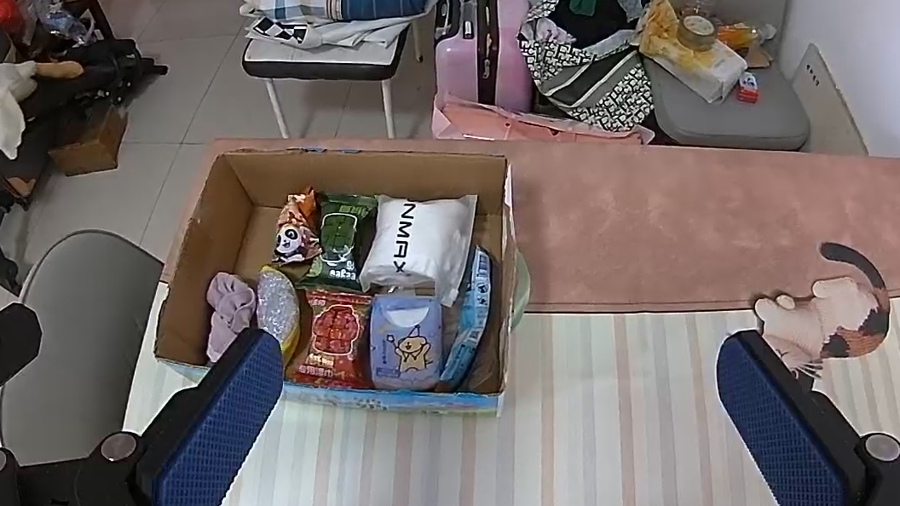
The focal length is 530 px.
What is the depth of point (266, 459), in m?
0.45
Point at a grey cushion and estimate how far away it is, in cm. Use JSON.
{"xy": [769, 125], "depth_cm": 112.8}
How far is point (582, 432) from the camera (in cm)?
48.5
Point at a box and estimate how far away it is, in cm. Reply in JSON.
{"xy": [87, 148], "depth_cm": 146.3}
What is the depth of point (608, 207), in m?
0.64
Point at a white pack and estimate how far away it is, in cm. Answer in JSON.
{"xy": [424, 241], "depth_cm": 53.5}
